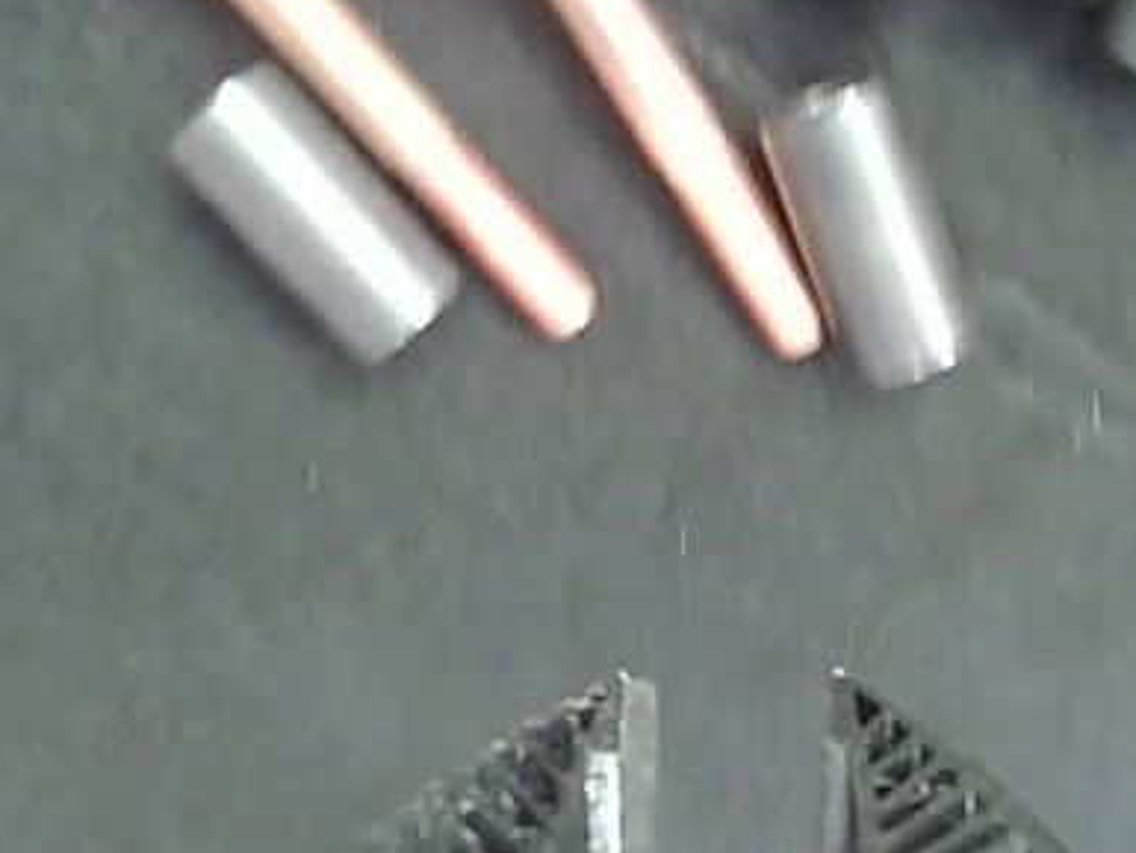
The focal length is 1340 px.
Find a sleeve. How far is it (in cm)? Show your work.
Position in the image: (866, 234)
Edges: (807, 90), (930, 378)
Size in pixels = sqrt((930 - 807)**2 + (378 - 90)**2) = 313 px
Real size ~ 4.0 cm
Depth = focal length * real size / size in pixels = 1340 * 4.0 / 313 = 17.1 cm
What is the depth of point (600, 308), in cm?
18.1
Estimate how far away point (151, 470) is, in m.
0.193
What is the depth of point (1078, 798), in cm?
21.6
